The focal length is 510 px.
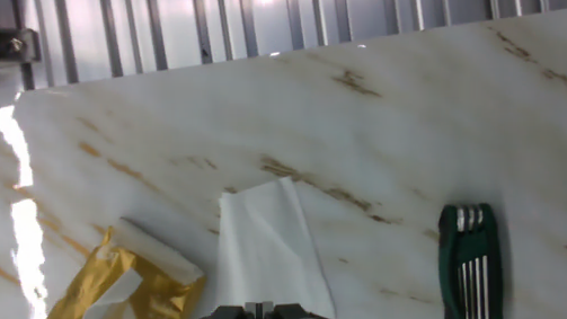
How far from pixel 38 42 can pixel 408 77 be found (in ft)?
1.053

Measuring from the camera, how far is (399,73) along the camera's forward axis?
0.433 meters

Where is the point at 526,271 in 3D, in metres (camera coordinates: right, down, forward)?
(0.204, 0.094, 0.433)

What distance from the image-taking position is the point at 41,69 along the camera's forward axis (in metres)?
0.445

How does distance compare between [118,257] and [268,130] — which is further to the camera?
[268,130]

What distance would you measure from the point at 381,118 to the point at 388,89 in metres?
0.025

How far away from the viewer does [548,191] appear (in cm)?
43.1

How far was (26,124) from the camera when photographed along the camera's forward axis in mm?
445

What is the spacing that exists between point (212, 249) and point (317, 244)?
0.092m

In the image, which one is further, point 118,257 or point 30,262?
point 30,262

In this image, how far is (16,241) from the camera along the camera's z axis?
449mm

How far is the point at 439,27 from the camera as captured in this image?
43.1cm

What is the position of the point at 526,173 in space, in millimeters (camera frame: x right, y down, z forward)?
(202, 11, 431)

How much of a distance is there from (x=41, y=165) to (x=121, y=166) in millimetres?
72

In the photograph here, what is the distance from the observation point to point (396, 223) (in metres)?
0.436

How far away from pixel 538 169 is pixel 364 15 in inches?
7.60

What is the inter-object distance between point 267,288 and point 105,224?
154 mm

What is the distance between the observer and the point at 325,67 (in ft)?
1.426

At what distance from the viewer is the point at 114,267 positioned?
408 mm

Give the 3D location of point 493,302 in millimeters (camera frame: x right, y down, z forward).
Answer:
(169, 116, 416)

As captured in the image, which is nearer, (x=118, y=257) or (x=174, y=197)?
(x=118, y=257)
